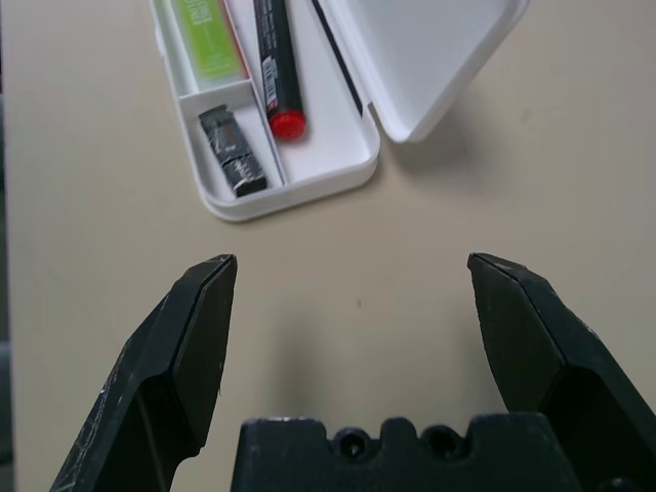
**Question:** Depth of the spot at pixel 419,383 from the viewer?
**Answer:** roughly 167 mm

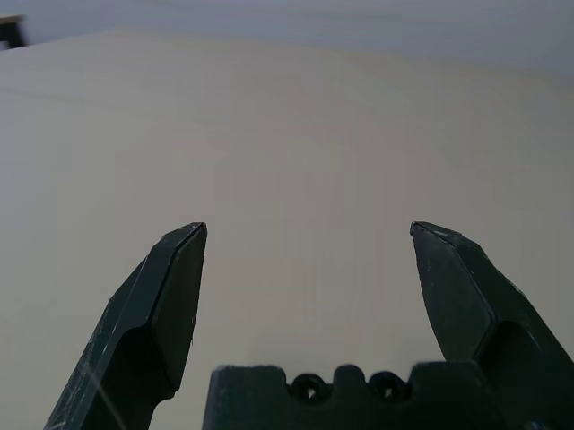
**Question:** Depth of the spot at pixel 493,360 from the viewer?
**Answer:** roughly 82 mm

